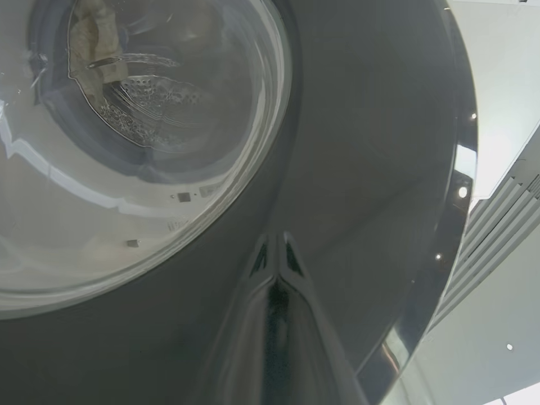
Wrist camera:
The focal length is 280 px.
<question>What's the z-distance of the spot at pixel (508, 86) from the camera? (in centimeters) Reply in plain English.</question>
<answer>The camera sees the spot at pixel (508, 86) at a depth of 87.6 cm.</answer>
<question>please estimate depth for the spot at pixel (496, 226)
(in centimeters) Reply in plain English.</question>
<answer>The range from the camera to the spot at pixel (496, 226) is 161.5 cm.</answer>
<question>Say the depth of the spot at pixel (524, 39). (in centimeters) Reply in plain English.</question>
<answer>The distance between the lens and the spot at pixel (524, 39) is 76.9 cm.</answer>
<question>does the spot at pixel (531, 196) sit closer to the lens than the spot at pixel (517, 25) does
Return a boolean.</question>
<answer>false</answer>
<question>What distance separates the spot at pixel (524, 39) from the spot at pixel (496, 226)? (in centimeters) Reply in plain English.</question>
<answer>The estimated distance from the spot at pixel (496, 226) to the spot at pixel (524, 39) is 121.8 cm.</answer>
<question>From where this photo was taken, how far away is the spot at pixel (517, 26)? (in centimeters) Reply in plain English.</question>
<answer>The camera sees the spot at pixel (517, 26) at a depth of 74.1 cm.</answer>
